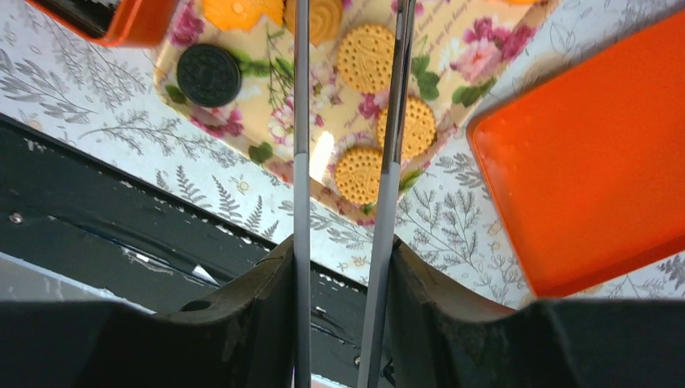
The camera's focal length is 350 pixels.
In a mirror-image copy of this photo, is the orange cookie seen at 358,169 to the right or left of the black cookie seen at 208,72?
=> Left
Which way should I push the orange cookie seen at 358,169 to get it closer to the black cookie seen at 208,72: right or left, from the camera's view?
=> Left
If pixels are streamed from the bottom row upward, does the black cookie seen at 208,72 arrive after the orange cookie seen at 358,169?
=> Yes
